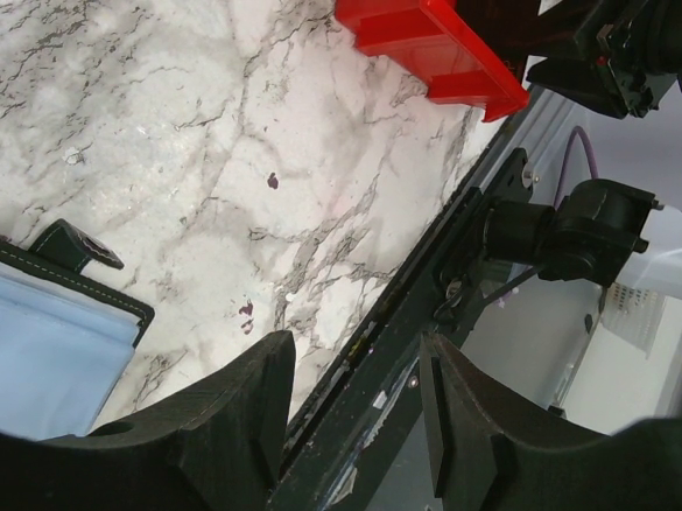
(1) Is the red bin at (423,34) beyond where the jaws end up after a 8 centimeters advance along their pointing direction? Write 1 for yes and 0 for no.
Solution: 1
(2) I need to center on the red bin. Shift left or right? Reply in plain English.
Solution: Measured against the claw, the red bin lies right.
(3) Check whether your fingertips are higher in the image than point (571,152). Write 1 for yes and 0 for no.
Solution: 0.
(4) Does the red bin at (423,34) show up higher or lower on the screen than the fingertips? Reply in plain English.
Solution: In the shot, the red bin at (423,34) appears higher than the fingertips.
